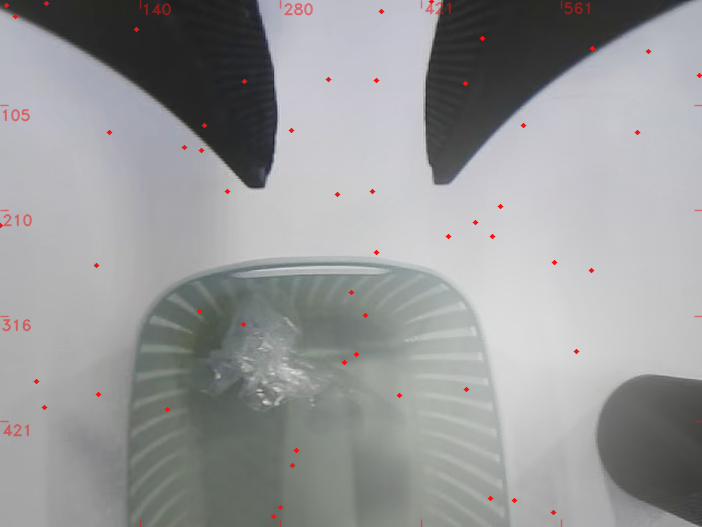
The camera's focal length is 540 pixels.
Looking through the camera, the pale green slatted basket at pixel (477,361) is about 24.4 cm away.
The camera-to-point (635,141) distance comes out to 36.3 cm.
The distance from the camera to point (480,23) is 6.9 cm.
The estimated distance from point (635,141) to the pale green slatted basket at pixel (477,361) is 22.1 cm.
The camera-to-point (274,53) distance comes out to 32.5 cm.
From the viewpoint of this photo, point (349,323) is 31.8 cm away.
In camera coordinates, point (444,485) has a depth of 29.5 cm.
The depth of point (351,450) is 31.3 cm.
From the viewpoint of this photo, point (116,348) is 29.5 cm away.
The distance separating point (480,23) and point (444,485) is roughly 26.9 cm.
